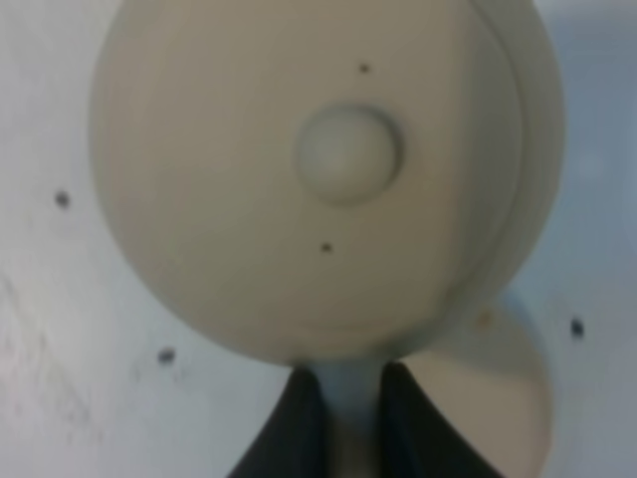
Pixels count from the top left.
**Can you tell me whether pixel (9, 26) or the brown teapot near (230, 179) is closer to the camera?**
The brown teapot near (230, 179).

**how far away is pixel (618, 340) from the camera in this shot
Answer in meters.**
0.260 meters.

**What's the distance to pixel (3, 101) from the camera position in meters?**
0.231 meters.

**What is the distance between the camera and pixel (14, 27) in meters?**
0.230 meters.

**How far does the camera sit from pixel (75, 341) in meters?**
0.234 meters.

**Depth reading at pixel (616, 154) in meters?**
0.256 meters.

